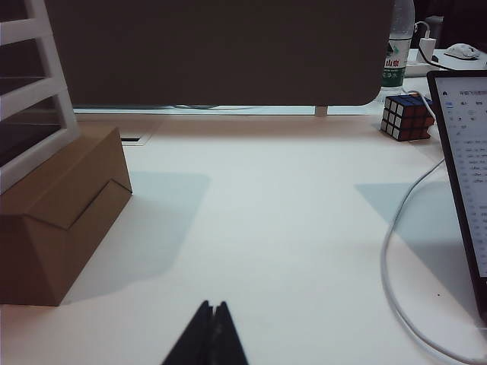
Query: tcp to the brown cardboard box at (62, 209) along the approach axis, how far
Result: Roughly 0.17 m.
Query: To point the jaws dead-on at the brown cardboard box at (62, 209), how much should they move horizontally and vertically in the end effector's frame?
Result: The gripper should go 0.15 m left and 0.09 m down.
